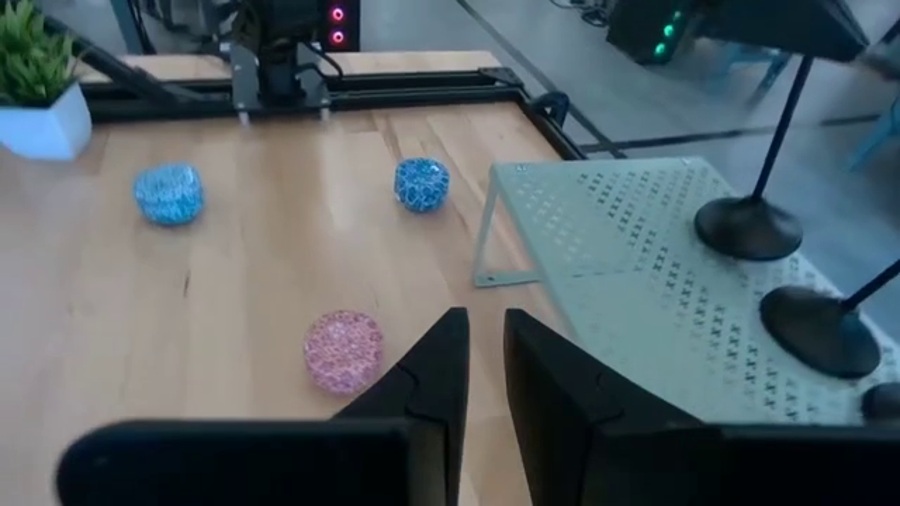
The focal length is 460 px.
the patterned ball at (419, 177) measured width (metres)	0.06
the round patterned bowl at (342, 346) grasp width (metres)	0.06
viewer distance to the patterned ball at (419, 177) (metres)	0.51
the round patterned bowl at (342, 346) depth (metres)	0.35
